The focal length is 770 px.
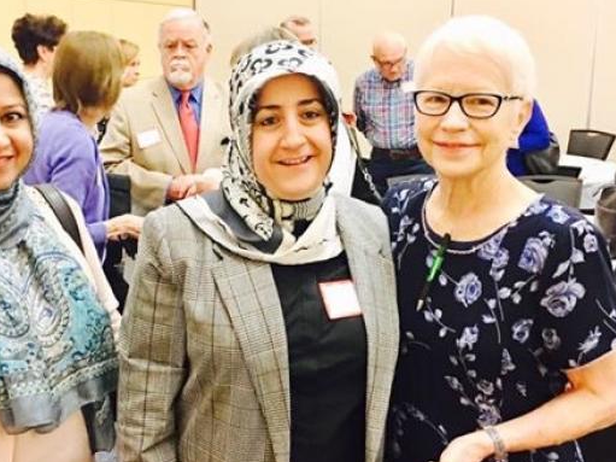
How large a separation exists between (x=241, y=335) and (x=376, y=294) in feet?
0.78

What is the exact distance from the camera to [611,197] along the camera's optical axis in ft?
6.83

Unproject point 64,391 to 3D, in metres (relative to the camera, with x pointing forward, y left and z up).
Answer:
(1.27, 0.41, -0.27)

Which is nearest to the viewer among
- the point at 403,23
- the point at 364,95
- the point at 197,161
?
the point at 197,161

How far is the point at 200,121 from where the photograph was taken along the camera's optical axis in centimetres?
304

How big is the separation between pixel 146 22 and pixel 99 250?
4.59 m

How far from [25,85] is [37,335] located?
419 millimetres

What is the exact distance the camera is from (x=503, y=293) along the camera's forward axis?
3.99 ft

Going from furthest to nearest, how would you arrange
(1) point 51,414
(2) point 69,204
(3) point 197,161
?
(3) point 197,161
(2) point 69,204
(1) point 51,414

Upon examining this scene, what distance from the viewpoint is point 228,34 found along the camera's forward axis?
7.62 metres

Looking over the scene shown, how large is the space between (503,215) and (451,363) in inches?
10.0

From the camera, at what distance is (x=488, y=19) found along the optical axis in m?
1.20

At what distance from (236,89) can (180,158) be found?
1.76 meters

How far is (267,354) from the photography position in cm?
120

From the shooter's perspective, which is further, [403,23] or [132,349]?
[403,23]

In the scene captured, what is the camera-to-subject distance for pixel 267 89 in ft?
3.98

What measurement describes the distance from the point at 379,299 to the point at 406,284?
2.8 inches

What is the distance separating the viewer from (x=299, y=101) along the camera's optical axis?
1.23m

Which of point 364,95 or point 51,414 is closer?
point 51,414

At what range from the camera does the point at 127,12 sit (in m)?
6.19

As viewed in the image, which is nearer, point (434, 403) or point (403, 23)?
point (434, 403)

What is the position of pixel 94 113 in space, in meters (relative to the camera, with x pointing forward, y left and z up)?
(2.52, 0.71, 0.39)

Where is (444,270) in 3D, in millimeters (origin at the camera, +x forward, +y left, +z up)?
(1274, -223, -66)
